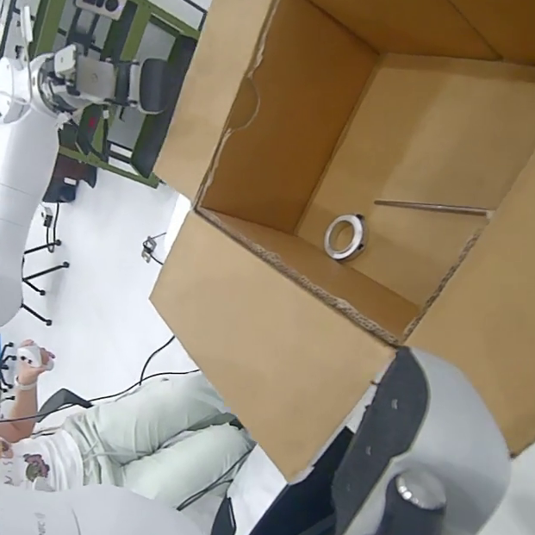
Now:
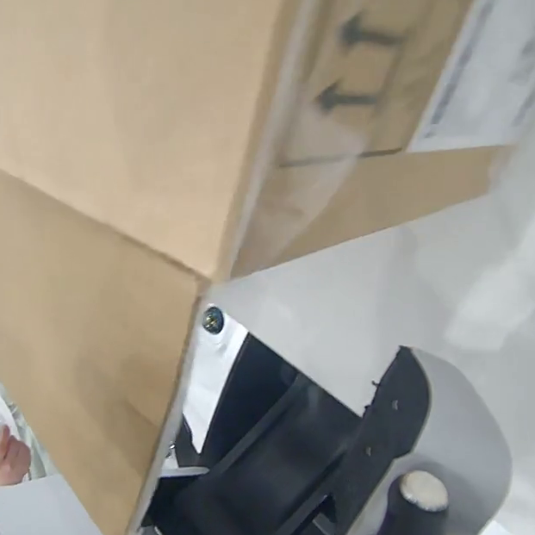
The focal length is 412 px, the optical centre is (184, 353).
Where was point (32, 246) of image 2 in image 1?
[304, 335]
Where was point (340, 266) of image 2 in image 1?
hidden
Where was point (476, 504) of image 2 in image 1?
on the gripper
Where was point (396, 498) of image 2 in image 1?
on the gripper
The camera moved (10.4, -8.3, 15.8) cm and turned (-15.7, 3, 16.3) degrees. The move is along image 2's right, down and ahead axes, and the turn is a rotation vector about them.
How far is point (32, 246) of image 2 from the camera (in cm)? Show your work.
Match in image 1: (304, 335)
Lens distortion: small
With the camera's turn undone = (304, 335) rotated by (15.7, -3, -16.3) degrees = (261, 188)
Parallax in x = 261 - 32 = 229 px
Pixels from centre = 261 - 184 = 77 px
Depth = (focal length * move right - pixels from centre * move ahead) / parallax = (412 * 10.4 - 77 * 15.8) / 229 = (4284.8 - 1216.6) / 229 = 3068.2 / 229 = 13.4 cm
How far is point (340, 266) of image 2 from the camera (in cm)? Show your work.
Match in image 1: hidden, so can't triangulate
Depth ≈ 23.1 cm
